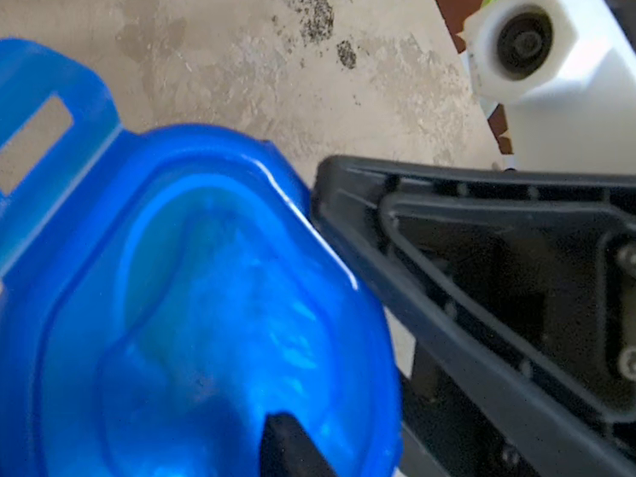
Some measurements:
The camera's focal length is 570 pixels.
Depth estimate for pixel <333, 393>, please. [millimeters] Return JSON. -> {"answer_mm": 122}
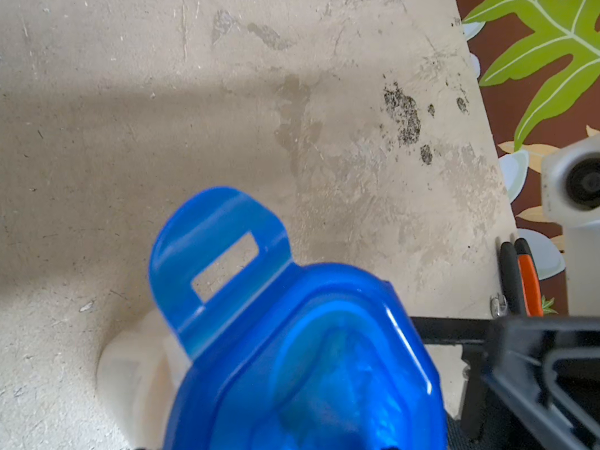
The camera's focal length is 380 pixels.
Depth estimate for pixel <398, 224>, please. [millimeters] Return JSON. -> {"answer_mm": 350}
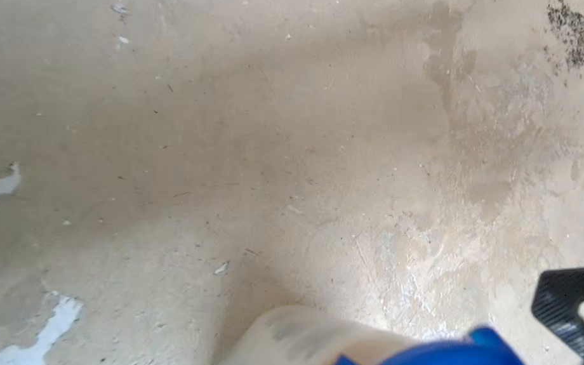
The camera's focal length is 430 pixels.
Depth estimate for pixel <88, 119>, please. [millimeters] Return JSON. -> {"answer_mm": 227}
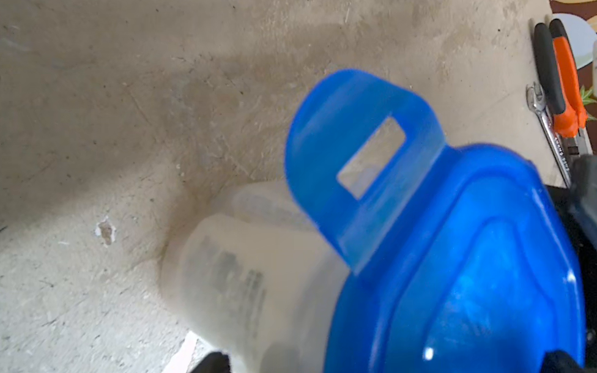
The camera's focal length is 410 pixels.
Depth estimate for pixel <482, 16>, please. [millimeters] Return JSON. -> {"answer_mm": 316}
